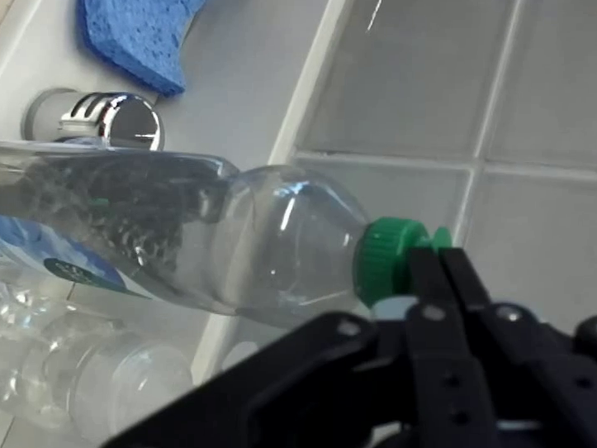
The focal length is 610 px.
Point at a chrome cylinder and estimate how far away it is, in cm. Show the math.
Pixel: (133, 122)
Endpoints: (27, 112), (161, 123)
Apparent span = √((161 - 27)² + (123 - 112)²) = 134 px
Real span ≈ 6.5 cm
Distance from the camera = focal length × real span / apparent span = 610 × 6.5 / 134 = 29.6 cm
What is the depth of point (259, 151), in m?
0.318
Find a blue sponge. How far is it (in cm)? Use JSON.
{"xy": [145, 5], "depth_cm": 33.3}
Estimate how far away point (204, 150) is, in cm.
33.6
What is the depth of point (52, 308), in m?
0.250
